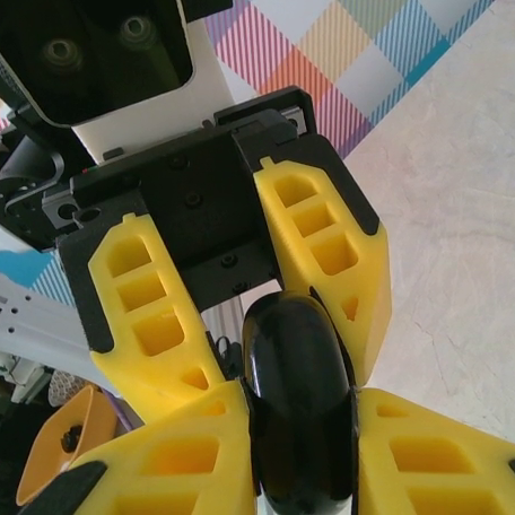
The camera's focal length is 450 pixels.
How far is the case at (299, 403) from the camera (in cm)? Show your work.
True size ≈ 1.9 cm
Edge pixels: (249, 405), (353, 402)
Size in pixels = √((353 − 249)² + (405 − 402)²) = 104 px
Distance from the camera = focal length × true size / size in pixels = 450 × 1.9 / 104 = 8.2 cm
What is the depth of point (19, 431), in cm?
297.2
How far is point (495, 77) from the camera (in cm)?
55.2
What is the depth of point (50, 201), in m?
0.139
